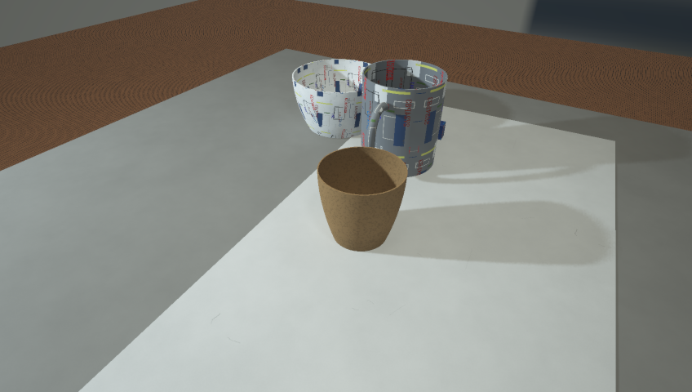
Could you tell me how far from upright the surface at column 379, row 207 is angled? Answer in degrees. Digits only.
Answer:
5
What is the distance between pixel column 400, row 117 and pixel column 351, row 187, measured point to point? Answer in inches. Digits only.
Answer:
4
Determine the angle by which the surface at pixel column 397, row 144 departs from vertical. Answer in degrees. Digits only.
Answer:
1
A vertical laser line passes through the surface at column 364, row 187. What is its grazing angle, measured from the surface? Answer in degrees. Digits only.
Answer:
12
